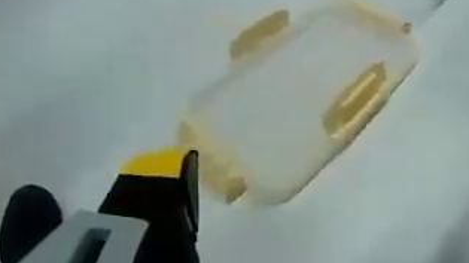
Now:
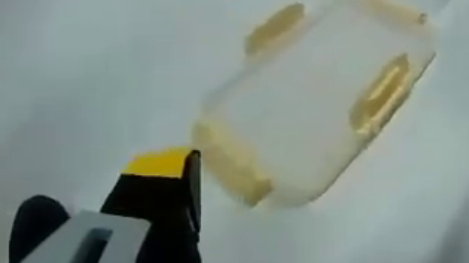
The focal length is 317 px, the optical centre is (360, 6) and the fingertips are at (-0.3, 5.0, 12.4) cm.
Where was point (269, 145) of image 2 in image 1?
[248, 145]
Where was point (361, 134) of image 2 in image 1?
[335, 138]
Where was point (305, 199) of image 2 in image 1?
[280, 199]
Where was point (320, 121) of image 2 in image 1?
[298, 124]
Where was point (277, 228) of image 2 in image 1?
[251, 225]
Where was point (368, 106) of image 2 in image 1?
[342, 112]
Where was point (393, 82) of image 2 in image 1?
[369, 89]
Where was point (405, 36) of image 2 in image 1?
[391, 45]
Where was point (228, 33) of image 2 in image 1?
[216, 37]
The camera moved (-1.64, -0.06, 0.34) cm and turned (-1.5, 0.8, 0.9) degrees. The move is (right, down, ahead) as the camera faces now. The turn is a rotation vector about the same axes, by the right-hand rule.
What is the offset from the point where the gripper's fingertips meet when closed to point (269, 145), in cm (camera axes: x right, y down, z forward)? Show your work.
Same point in image 1: (248, 145)
Lens distortion: too large to triangulate
Estimated depth: about 18.2 cm
Right of the camera: about -5.8 cm
Down from the camera: about 8.8 cm
From the fingertips = (right, down, depth) - fingertips = (-5.8, 8.8, 18.2) - (-0.3, 5.0, 12.4) = (-5.5, 3.8, 5.8) cm
Would closing now pinch that exact spot? no
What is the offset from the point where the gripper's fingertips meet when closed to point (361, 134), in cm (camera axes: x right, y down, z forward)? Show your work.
Same point in image 1: (335, 138)
Lens distortion: small
Without the rotation = (335, 138) rotated by (1.5, -0.8, -0.9) degrees = (333, 129)
Parallax in x = 333 - 361 = -28 px
Pixels from centre = 333 - 360 = -27 px
Depth = (focal length * move right - pixels from centre * move ahead) / parallax = (317 * (-1.64) - (-27) * 0.34) / (-28) = (-519.88 - (-9.18)) / (-28) = -510.7 / (-28) = 18.2 cm
Right of the camera: about 0.0 cm
Down from the camera: about 7.8 cm
From the fingertips = (right, down, depth) - fingertips = (0.0, 7.8, 18.2) - (-0.3, 5.0, 12.4) = (0.3, 2.8, 5.8) cm
Would closing now pinch that exact spot? no
